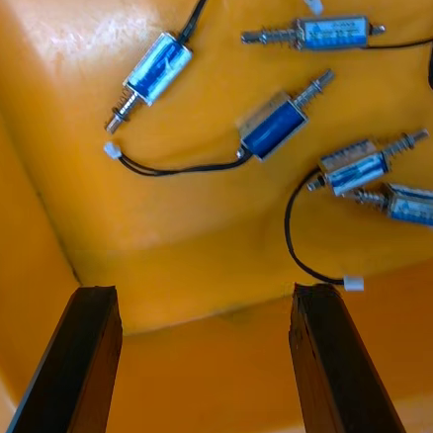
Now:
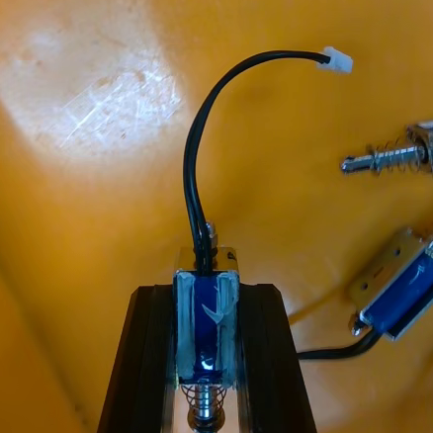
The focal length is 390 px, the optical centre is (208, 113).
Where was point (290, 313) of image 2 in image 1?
[200, 142]
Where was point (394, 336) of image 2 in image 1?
[261, 158]
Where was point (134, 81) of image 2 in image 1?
out of view
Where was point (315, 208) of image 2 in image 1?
[223, 69]
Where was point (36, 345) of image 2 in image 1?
[15, 147]
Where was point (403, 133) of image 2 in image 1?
[289, 23]
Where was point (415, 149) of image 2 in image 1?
[291, 32]
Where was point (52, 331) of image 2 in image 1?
[28, 139]
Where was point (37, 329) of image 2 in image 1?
[17, 136]
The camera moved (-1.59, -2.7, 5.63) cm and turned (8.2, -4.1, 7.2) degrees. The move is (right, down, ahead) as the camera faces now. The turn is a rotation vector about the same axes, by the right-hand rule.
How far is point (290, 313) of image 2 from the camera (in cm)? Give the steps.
Match in image 1: (200, 142)
Lens distortion: small
Without the rotation = (200, 142) rotated by (-8.2, 4.1, -7.2) degrees = (235, 198)
Disparity in y = 198 - 313 = -115 px
Pixels from centre = 198 - 113 = 85 px
Depth = (focal length × move down - pixels from centre × move ahead) / disparity = (390 × (-2.7) - 85 × 5.63) / (-115) = (-1053 - 478.55) / (-115) = -1531.55 / (-115) = 13.3 cm
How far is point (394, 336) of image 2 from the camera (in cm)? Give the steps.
Match in image 1: (261, 158)
Lens distortion: small
Without the rotation = (261, 158) rotated by (-8.2, 4.1, -7.2) degrees = (301, 208)
Disparity in y = 208 - 336 = -128 px
Pixels from centre = 208 - 113 = 95 px
Depth = (focal length × move down - pixels from centre × move ahead) / disparity = (390 × (-2.7) - 95 × 5.63) / (-128) = (-1053 - 534.85) / (-128) = -1587.85 / (-128) = 12.4 cm
